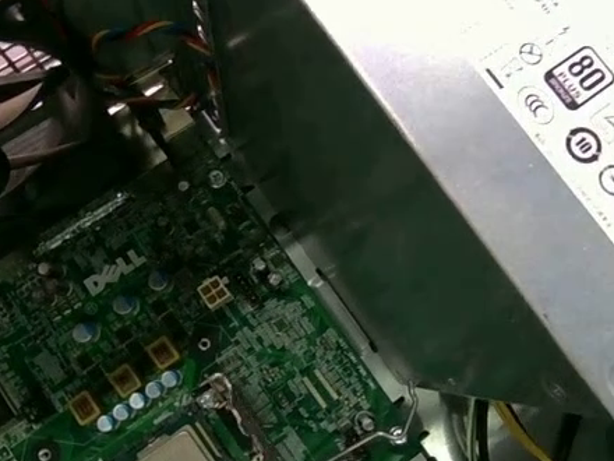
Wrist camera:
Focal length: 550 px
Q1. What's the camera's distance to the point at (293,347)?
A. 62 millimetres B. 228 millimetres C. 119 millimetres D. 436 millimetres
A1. B.

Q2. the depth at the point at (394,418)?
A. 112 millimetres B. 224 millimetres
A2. B.

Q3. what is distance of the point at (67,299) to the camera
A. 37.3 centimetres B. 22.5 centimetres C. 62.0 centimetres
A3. B.

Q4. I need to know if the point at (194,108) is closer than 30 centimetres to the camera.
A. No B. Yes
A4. B.

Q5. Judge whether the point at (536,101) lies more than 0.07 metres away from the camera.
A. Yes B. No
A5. A.

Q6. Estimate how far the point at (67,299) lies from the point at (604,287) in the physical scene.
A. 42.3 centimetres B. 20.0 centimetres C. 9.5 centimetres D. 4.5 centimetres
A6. B.

